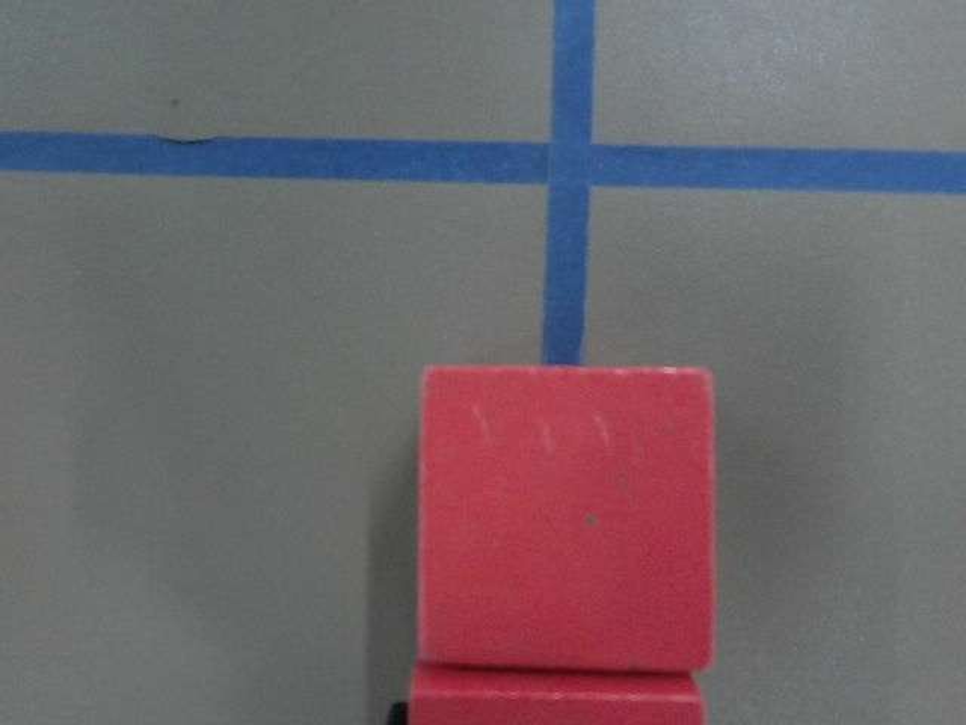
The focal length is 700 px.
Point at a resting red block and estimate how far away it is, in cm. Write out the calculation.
Pixel: (568, 476)
Opposite edges: (565, 668), (568, 367)
Apparent span = sqrt((568 - 565)^2 + (668 - 367)^2) = 301 px
Actual span: about 5.2 cm
Distance from the camera = focal length * actual span / apparent span = 700 * 5.2 / 301 = 12.1 cm
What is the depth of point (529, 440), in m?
0.119
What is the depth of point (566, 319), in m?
0.168
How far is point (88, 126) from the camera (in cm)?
17.6
